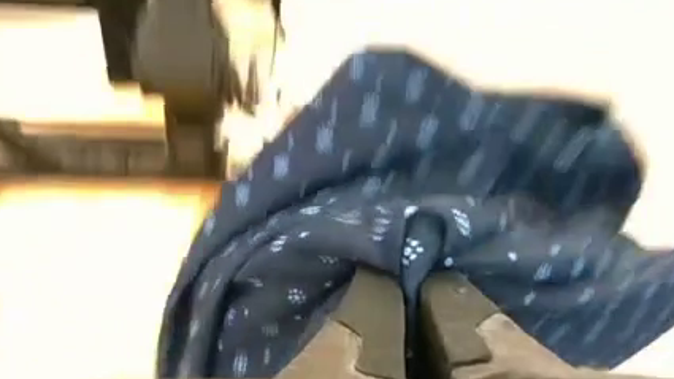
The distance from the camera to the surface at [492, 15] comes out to 17.0 inches.
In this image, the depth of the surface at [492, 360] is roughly 2.4 inches.
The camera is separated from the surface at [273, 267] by 4.6 inches.
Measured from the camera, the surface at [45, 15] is 30.3 inches away.
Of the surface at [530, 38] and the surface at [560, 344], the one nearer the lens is the surface at [560, 344].
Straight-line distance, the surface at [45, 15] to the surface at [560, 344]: 34.2 inches.
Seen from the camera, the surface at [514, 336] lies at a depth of 2.7 inches.
